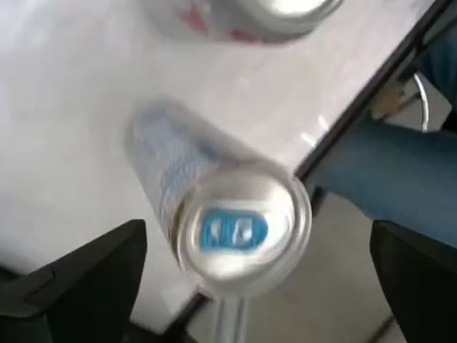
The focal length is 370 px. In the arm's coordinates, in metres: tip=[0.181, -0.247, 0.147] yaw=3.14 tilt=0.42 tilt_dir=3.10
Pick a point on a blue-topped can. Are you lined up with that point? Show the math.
Blue-topped can: pixel (225, 229)
Where the gripper would land: (232, 210)
Error right in the picture ≈ -0.003 m
Error up in the picture ≈ -0.007 m
Picture right, in the arm's axes = (cos(yaw), sin(yaw)) = (cos(3.14), sin(3.14)) = (-1.000, 0.002)
Picture up, in the arm's axes = (-sin(yaw), cos(yaw)) = (-0.002, -1.000)
Move = error right × picture right + error up × picture up = -0.003 × (-1.000, 0.002) + (-0.007) × (-0.002, -1.000) = (0.003, 0.007) m
Goal = tip + move = (0.181, -0.247) + (0.003, 0.007) = (0.184, -0.240) m
Length of the move = √(0.003² + 0.007²) = 0.008 m
Lined up (within 0.02 m)? 0.008 < 0.02, so yes
